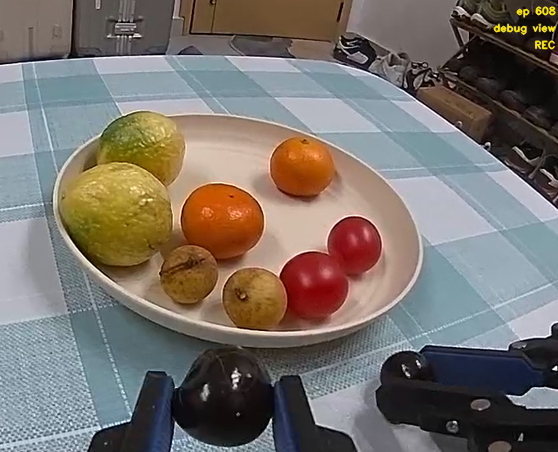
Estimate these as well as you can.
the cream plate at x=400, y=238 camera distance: 13.4 inches
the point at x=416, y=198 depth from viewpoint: 17.6 inches
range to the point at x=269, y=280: 10.1 inches
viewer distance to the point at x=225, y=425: 4.8 inches
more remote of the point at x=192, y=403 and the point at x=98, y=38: The point at x=98, y=38
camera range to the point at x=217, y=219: 11.3 inches
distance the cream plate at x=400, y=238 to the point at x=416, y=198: 4.7 inches
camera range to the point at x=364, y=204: 15.0 inches
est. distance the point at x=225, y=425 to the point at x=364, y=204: 11.0 inches
